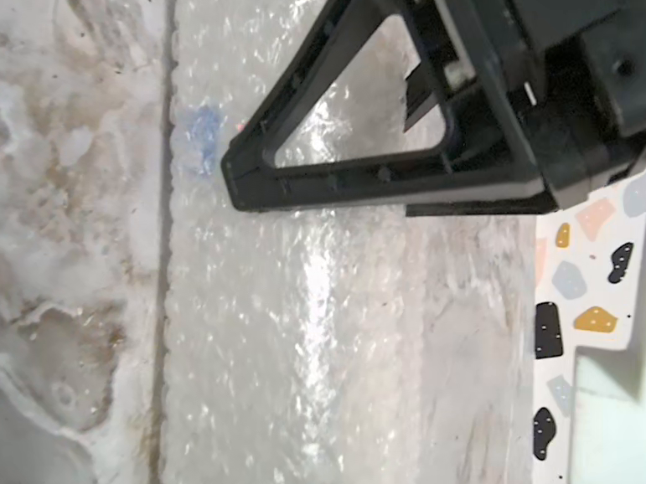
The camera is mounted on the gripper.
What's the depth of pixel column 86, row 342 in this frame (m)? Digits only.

0.161

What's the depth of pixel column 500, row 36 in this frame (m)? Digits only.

0.109

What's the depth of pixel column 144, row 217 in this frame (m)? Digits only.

0.178

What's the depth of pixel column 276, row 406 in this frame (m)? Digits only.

0.157

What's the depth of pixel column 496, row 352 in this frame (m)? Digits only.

0.481

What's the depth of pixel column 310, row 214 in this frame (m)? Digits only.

0.156

